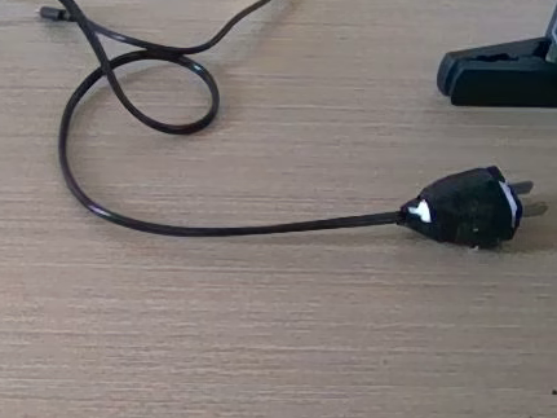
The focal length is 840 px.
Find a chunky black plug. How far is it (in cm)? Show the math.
Pixel: (467, 210)
Edges: (460, 173), (481, 246)
Size in pixels = √((481 − 460)² + (246 − 173)²) = 76 px
Real size ≈ 2.9 cm
Distance = focal length × real size / size in pixels = 840 × 2.9 / 76 = 32.1 cm
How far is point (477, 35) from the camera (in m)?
0.427
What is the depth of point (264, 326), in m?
0.297
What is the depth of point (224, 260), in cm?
31.9
